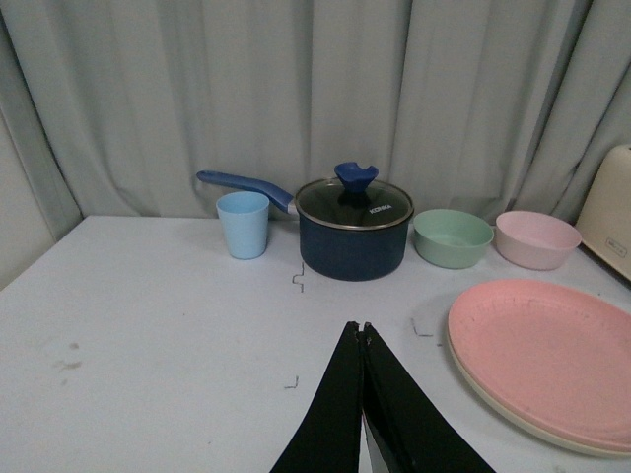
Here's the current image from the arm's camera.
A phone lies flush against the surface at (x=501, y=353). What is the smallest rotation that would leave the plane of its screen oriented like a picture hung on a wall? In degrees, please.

88

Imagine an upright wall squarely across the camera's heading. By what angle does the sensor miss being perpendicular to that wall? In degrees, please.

59

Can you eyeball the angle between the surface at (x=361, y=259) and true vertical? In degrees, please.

6

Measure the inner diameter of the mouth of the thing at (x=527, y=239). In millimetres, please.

113

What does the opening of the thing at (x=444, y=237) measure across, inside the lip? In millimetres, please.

113

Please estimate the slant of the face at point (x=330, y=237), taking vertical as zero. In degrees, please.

7

